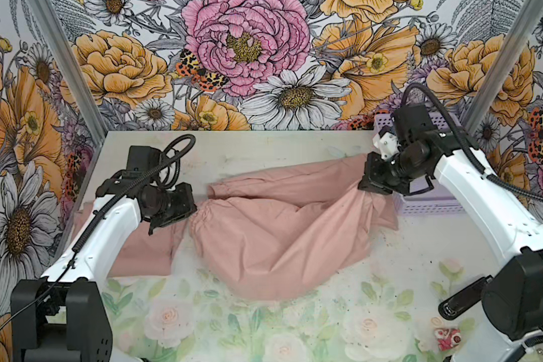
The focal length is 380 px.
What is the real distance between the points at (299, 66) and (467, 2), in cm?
44.6
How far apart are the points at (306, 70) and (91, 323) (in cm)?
86.5
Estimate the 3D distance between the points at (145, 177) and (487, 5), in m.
0.921
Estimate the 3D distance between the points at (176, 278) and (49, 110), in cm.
54.4
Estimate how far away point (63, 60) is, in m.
1.024
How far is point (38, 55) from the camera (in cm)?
94.4
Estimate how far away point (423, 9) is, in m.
0.964
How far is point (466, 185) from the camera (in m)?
0.551
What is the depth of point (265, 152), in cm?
117.0
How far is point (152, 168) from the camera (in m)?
0.713
